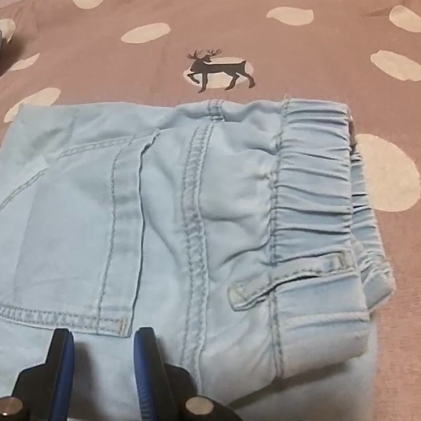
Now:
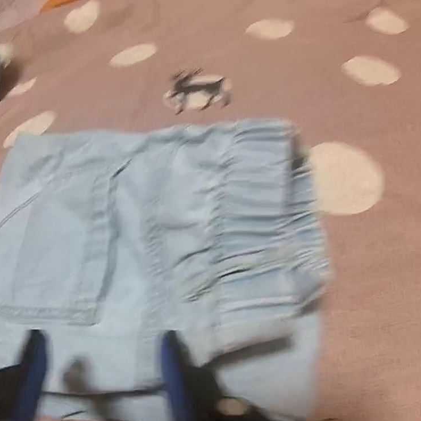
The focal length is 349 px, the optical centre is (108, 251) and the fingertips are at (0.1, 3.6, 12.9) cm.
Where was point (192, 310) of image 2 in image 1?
[243, 321]
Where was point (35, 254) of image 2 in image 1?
[43, 244]
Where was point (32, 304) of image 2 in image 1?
[43, 307]
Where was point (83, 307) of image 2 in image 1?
[112, 315]
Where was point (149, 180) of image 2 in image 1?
[183, 161]
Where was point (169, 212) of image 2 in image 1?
[213, 200]
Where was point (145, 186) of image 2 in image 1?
[179, 167]
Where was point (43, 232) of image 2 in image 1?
[52, 218]
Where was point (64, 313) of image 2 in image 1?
[86, 320]
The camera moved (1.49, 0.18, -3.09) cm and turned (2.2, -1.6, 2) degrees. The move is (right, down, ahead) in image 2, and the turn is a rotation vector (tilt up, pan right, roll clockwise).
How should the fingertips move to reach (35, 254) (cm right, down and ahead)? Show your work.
In image 1: (43, 244)
Lens distortion: small
Corrected for the turn = (43, 244) rotated by (-2.2, 1.6, -2) degrees = (53, 259)
Shift in x = 53 - 35 = 18 px
Pixels from centre = 53 - 108 = -55 px
Depth = (focal length × move right - pixels from centre × move ahead) / shift = (349 × 1.49 - (-55) × (-3.09)) / 18 = (520.01 - 169.95) / 18 = 350.06 / 18 = 19.4 cm
Right of the camera = (x - centre x) × depth / focal length = (35 - 108) × 19.4 / 349 = -4.1 cm
Down from the camera = (y - centre y) × depth / focal length = (254 - 251) × 19.4 / 349 = 0.2 cm
Offset = (right, down, depth) - fingertips = (-4.1, 0.2, 19.4) - (0.1, 3.6, 12.9) = (-4.2, -3.4, 6.5) cm
Between the fingers? no
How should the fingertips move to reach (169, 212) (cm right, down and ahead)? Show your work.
In image 1: (213, 200)
Lens distortion: small
Corrected for the turn = (213, 200) rotated by (-2.2, 1.6, -2) degrees = (222, 209)
Shift in x = 222 - 169 = 53 px
Pixels from centre = 222 - 108 = 114 px
Depth = (focal length × move right - pixels from centre × move ahead) / shift = (349 × 1.49 - 114 × (-3.09)) / 53 = (520.01 - (-352.26)) / 53 = 872.27 / 53 = 16.5 cm
Right of the camera = (x - centre x) × depth / focal length = (169 - 108) × 16.5 / 349 = 2.9 cm
Down from the camera = (y - centre y) × depth / focal length = (212 - 251) × 16.5 / 349 = -1.8 cm
Offset = (right, down, depth) - fingertips = (2.9, -1.8, 16.5) - (0.1, 3.6, 12.9) = (2.8, -5.4, 3.6) cm
Between the fingers? no
